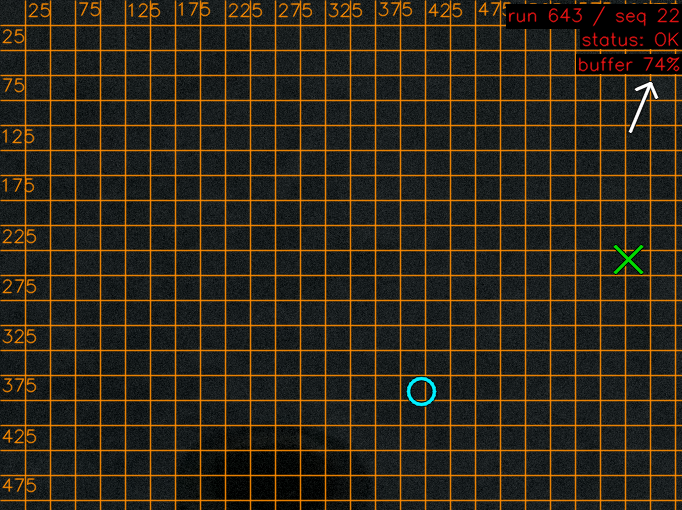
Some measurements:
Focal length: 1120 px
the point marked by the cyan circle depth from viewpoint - 6.2 in
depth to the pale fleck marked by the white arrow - 6.5 in
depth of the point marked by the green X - 6.2 in
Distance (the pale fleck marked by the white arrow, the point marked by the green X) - 1.0 in
